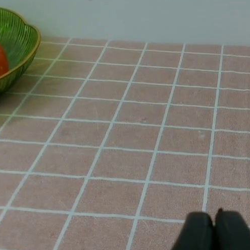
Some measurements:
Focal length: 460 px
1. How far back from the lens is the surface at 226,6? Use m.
0.535 m
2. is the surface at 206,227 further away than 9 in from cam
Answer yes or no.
No
